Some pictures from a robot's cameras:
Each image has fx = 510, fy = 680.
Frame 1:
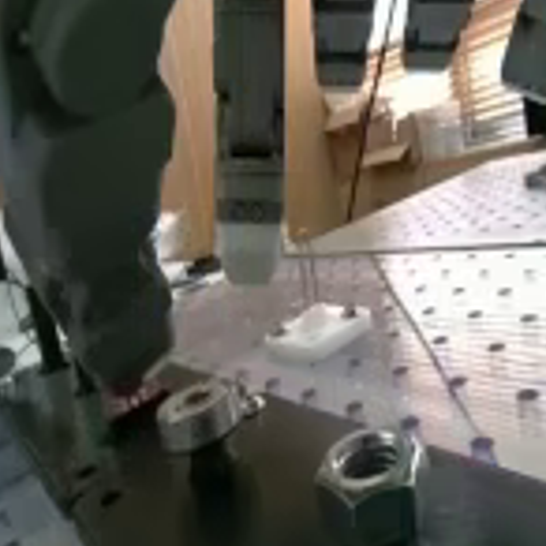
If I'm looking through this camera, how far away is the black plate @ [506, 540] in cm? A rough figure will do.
Approximately 9 cm.

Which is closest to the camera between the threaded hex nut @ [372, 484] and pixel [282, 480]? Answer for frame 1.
I'd say the threaded hex nut @ [372, 484].

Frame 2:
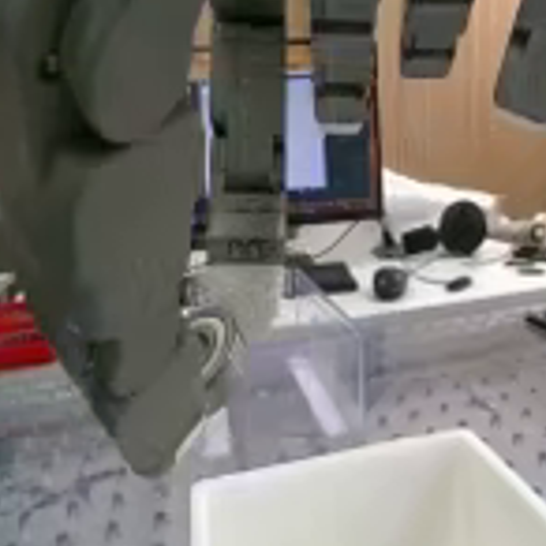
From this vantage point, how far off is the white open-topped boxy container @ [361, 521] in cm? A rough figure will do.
Roughly 20 cm.

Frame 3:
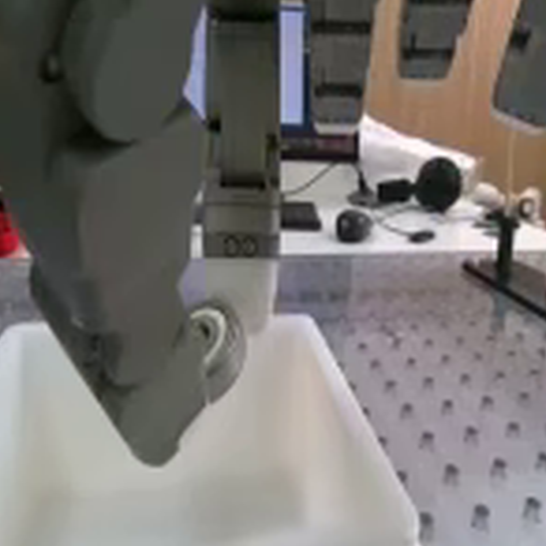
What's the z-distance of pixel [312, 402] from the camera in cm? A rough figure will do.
Roughly 18 cm from the viewpoint.

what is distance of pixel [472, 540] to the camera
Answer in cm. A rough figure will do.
Approximately 19 cm.

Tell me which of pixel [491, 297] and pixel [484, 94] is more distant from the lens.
Pixel [484, 94] is more distant.

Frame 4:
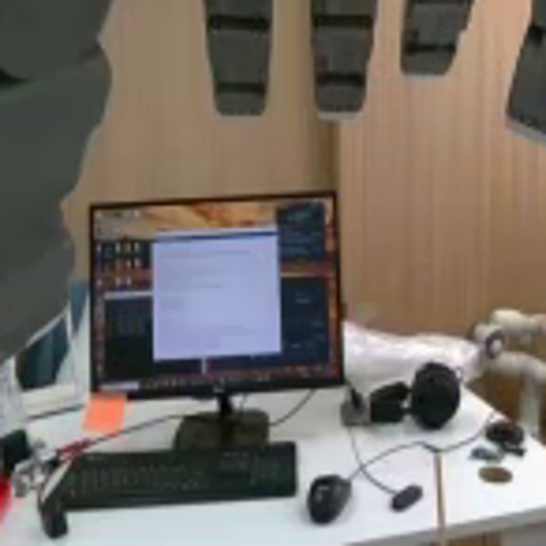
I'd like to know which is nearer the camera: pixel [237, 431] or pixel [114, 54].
That's pixel [237, 431].

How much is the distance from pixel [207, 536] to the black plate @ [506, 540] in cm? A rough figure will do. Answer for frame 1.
I get 7 cm.

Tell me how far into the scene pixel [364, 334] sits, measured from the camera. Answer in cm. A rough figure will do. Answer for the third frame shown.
36 cm or so.

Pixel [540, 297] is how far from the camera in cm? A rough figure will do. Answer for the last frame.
Somewhere near 287 cm.

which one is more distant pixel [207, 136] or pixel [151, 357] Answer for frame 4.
Pixel [207, 136] is more distant.

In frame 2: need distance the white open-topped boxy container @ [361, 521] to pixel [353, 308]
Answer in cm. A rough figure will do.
Around 69 cm, point to point.

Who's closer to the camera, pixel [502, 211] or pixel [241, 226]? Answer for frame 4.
Looks like pixel [241, 226].

